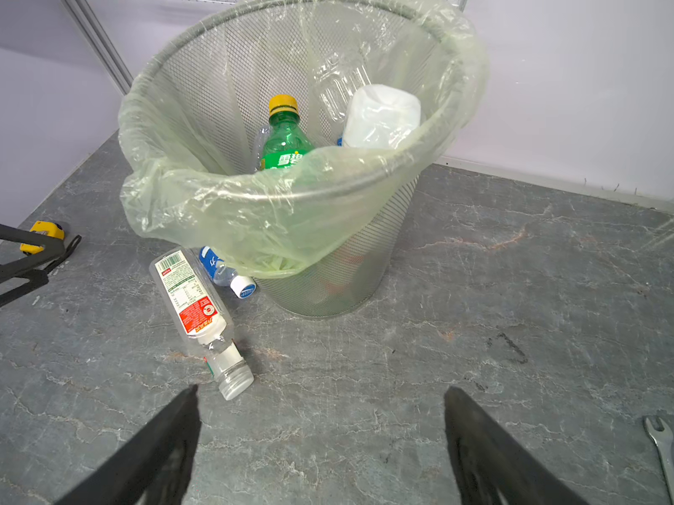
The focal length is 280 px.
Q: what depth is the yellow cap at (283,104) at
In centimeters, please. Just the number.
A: 27.8
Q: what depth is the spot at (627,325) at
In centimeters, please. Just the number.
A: 40.8
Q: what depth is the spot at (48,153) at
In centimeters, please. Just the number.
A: 56.3
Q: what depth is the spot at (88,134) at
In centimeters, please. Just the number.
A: 62.4
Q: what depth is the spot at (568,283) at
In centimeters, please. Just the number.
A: 43.9
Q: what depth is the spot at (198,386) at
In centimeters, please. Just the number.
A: 37.3
